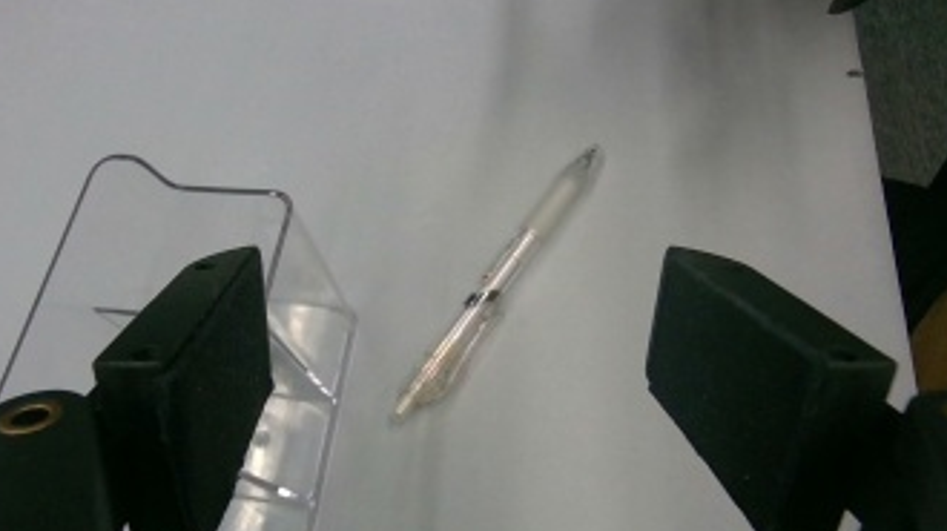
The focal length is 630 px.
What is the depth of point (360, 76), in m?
0.325
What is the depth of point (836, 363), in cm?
7.1
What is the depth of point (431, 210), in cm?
28.7
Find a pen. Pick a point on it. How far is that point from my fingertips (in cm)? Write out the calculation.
Where the fingertips would meet: pixel (471, 329), depth ~ 11.2 cm
Pen: pixel (440, 371), depth ~ 25.6 cm
Forward = object depth - fingertip depth = 25.6 - 11.2 = 14.4 cm
Right of the fingertips ~ 0.0 cm
Down from the fingertips ~ 2.0 cm
Straight-line distance = sqrt(forward**2 + right**2 + down**2) = sqrt(14.4**2 + 0.0**2 + 2.0**2) = 14.5 cm
